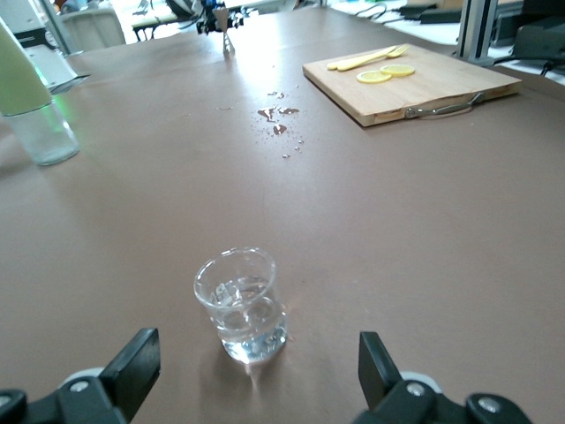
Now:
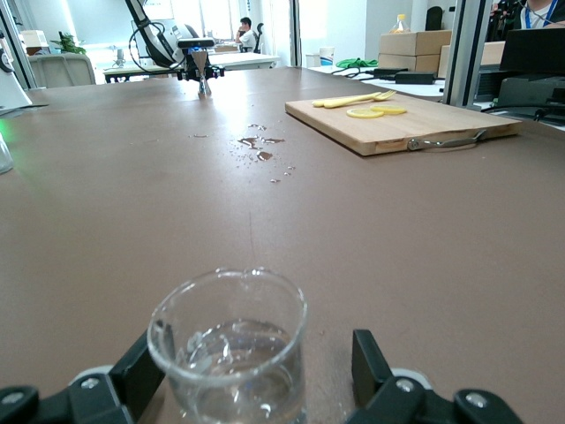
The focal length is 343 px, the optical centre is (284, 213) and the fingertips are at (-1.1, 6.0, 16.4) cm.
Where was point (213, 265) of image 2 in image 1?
[233, 240]
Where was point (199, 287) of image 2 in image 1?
[217, 262]
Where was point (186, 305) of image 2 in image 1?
[211, 272]
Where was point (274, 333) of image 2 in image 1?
[261, 283]
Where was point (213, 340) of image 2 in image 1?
[230, 287]
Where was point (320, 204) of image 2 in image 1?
[320, 179]
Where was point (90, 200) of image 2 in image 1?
[143, 180]
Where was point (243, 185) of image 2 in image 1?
[260, 161]
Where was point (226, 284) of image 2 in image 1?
[233, 258]
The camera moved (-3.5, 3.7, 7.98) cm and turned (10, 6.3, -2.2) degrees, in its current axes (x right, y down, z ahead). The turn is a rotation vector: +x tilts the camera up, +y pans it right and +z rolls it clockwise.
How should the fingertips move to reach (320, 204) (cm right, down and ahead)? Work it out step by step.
Match in image 1: (320, 179)
Lens distortion: small
With the camera's turn undone = (320, 179) rotated by (-10, -6.3, 2.2) degrees = (282, 240)
Shift in x = 282 - 320 = -38 px
Pixels from centre = 282 - 284 = -2 px
Depth = (focal length × move right - pixels from centre × move ahead) / shift = (343 × (-3.5) - (-2) × 7.98) / (-38) = (-1200.5 - (-15.96)) / (-38) = -1184.54 / (-38) = 31.2 cm
Right of the camera = (x - centre x) × depth / focal length = (320 - 284) × 31.2 / 343 = 3.3 cm
Down from the camera = (y - centre y) × depth / focal length = (204 - 213) × 31.2 / 343 = -0.8 cm
From the fingertips = (right, down, depth) - fingertips = (3.3, -0.8, 31.2) - (-1.1, 6.0, 16.4) = (4.4, -6.8, 14.8) cm
Between the fingers? no
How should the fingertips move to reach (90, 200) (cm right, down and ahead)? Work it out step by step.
Match in image 1: (143, 180)
Lens distortion: small
With the camera's turn undone = (143, 180) rotated by (-10, -6.3, 2.2) degrees = (97, 233)
Shift in y = 233 - 200 = 33 px
Pixels from centre = 233 - 213 = 20 px
Depth = (focal length × move down - pixels from centre × move ahead) / shift = (343 × 3.7 - 20 × 7.98) / 33 = (1269.1 - 159.6) / 33 = 1109.5 / 33 = 33.6 cm
Right of the camera ≈ -19.2 cm
Down from the camera ≈ -1.3 cm
From the fingertips = (right, down, depth) - fingertips = (-19.2, -1.3, 33.6) - (-1.1, 6.0, 16.4) = (-18.1, -7.3, 17.2) cm
Between the fingers? no
